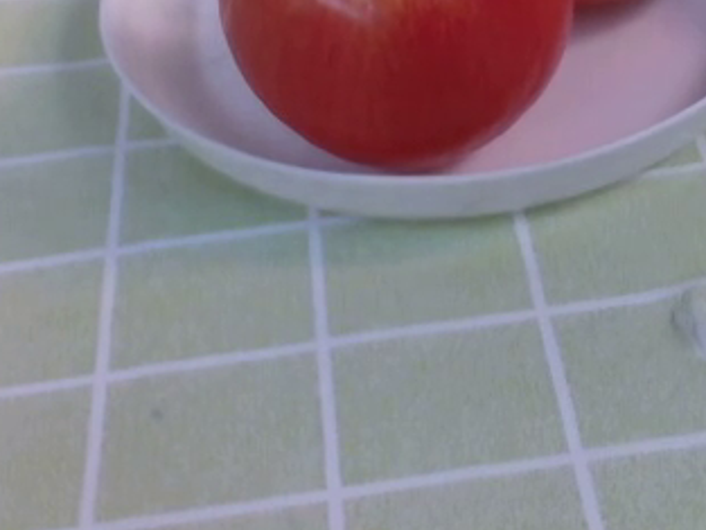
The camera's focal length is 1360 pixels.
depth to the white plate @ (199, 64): 14.6 inches
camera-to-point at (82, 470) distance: 11.1 inches
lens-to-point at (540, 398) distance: 10.9 inches
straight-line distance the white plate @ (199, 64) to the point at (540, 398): 5.8 inches
